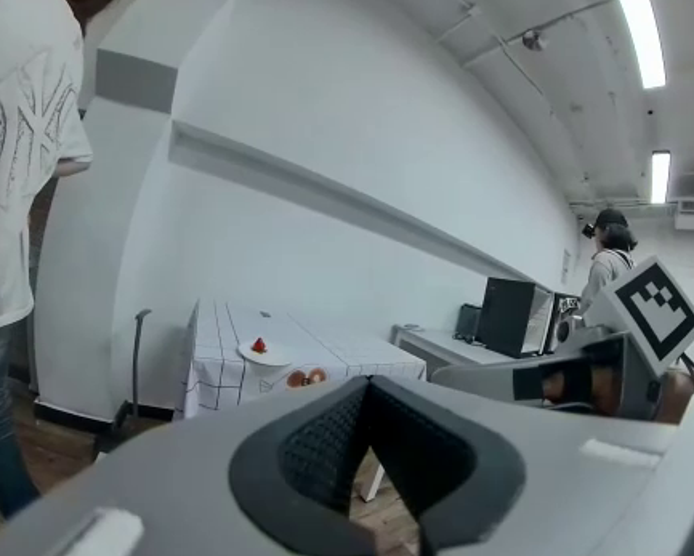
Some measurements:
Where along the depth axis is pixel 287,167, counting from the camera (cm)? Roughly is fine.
Roughly 111 cm from the viewpoint.
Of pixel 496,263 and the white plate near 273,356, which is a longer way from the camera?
pixel 496,263
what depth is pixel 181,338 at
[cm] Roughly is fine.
103 cm from the camera.
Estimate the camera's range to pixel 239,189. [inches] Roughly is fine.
It's 43 in away.
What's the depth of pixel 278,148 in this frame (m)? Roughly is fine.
It's 1.00 m away.
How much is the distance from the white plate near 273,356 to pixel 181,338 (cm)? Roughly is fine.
Around 72 cm, point to point.
